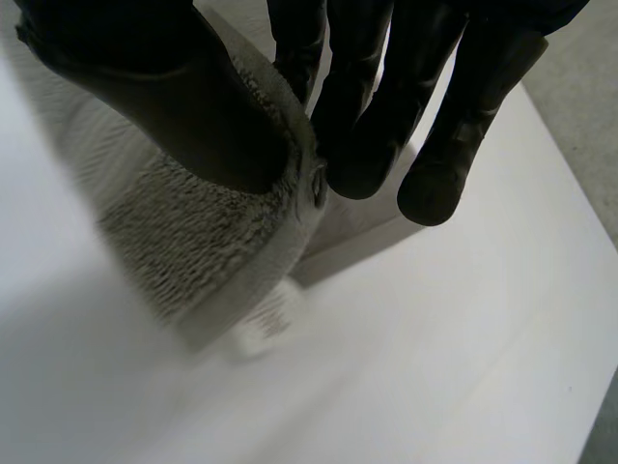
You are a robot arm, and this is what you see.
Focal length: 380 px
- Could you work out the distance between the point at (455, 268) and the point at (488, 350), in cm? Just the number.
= 8.5
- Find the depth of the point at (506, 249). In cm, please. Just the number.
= 44.8
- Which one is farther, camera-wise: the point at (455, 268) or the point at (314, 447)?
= point at (455, 268)
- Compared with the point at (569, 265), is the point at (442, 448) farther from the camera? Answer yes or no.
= No.
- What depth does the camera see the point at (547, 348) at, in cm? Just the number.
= 41.9
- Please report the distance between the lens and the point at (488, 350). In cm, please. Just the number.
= 37.1
